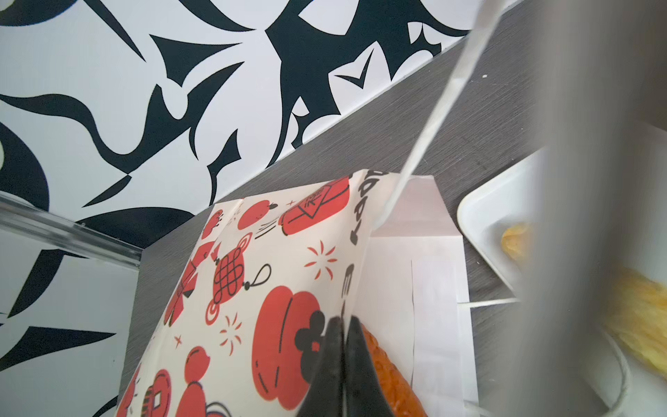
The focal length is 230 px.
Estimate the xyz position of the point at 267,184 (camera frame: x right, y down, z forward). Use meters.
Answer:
(-0.142, -0.029, 0.451)

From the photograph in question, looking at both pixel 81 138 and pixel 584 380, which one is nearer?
pixel 584 380

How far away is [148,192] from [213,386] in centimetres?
44.8

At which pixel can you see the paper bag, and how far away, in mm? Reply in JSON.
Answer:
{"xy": [266, 275], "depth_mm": 145}

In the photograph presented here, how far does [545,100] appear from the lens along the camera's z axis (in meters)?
0.32

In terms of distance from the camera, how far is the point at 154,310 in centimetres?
38.9

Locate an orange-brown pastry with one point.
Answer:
(392, 375)

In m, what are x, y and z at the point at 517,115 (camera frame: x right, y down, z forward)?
(0.246, -0.111, 0.325)

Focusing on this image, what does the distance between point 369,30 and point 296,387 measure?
1.562 feet

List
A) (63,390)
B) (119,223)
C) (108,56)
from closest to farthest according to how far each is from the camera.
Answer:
(108,56)
(63,390)
(119,223)

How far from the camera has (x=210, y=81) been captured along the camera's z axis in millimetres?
371

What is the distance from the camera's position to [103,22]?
0.29 m

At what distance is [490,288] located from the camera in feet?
0.78

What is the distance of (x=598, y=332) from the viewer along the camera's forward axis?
19.3 centimetres

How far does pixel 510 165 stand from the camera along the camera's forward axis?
0.29 metres

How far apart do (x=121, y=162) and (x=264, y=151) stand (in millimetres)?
236

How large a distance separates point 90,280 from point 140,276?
0.268 feet

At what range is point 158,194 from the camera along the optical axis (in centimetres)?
45.6
